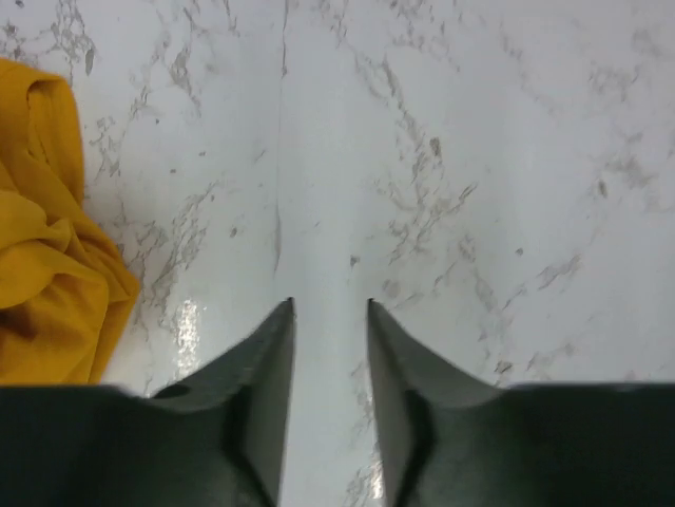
Prompt: Checking: how far is the point at (582, 239) from my camera right now? Reply in plain English.
Response: I'd estimate 11.7 inches.

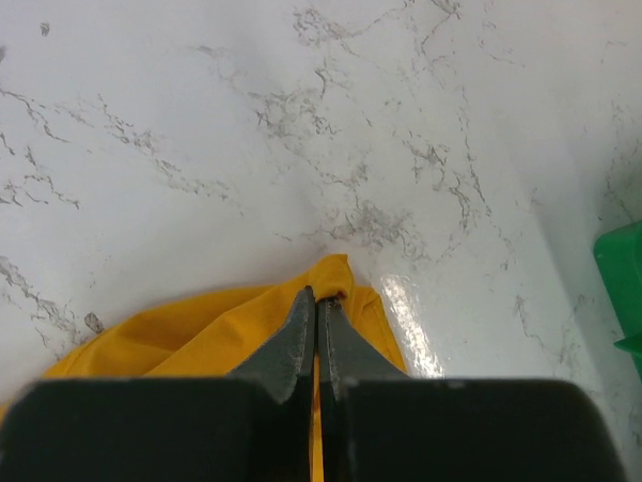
Prompt: Checking: how far is the point at (265, 198) from my camera right now? Reply in plain English.
Response: I'd estimate 8.2 inches.

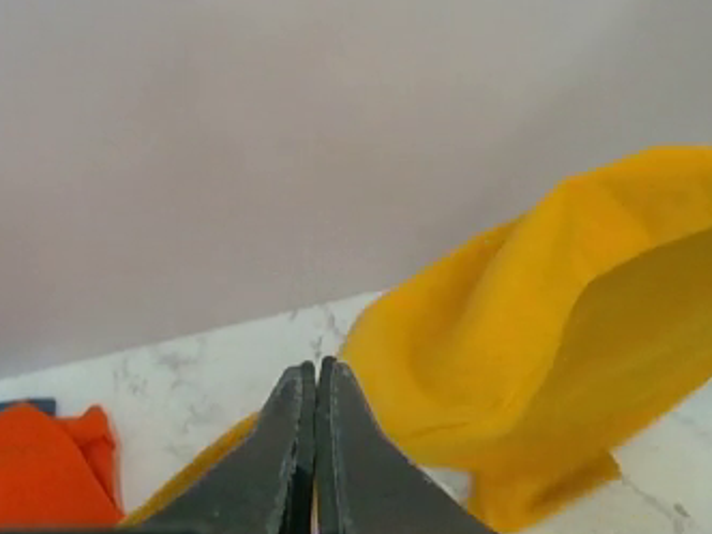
Prompt: Checking: how far is the point at (695, 110) from my camera right now? Reply in plain English.
Response: I'd estimate 34.1 inches.

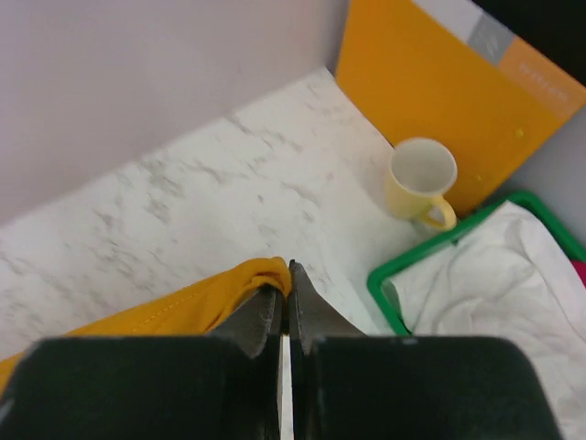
Prompt: Checking: how far is the point at (568, 155) from my camera right now? Reply in plain English.
Response: I'd estimate 15.3 inches.

